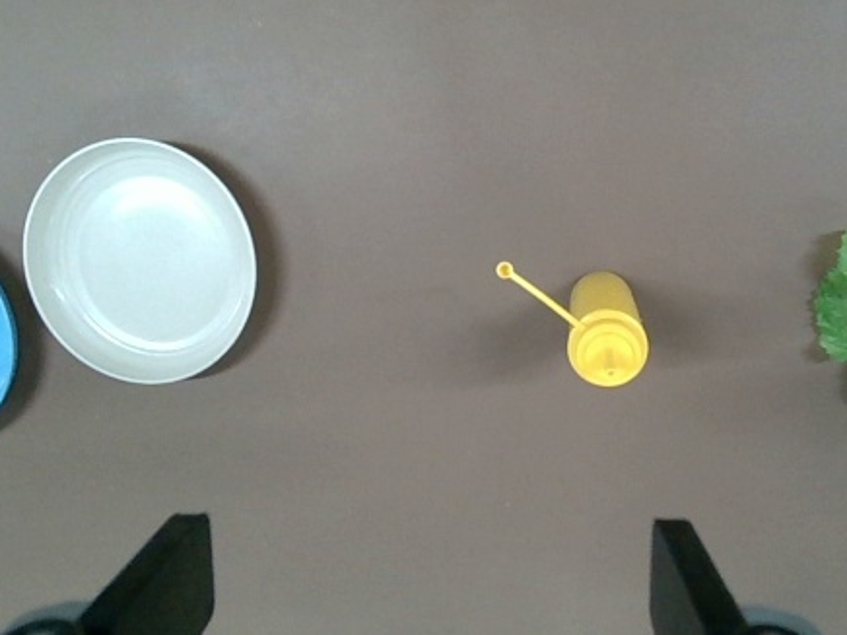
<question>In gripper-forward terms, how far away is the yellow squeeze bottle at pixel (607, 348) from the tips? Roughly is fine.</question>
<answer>11 inches</answer>
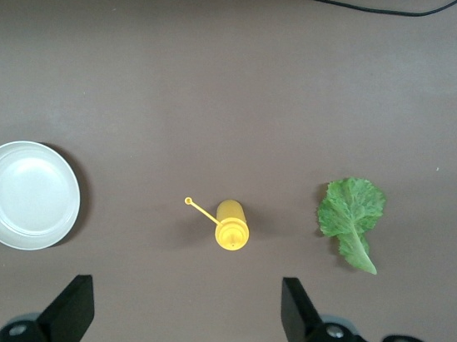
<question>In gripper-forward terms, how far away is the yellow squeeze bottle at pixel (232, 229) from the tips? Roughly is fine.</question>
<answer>11 inches</answer>
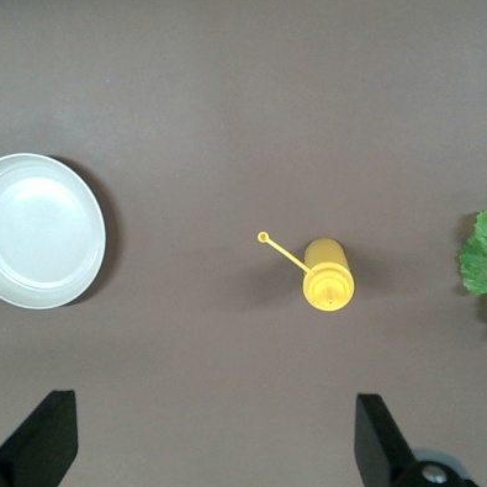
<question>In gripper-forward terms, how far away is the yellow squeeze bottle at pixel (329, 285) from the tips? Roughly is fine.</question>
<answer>11 inches</answer>
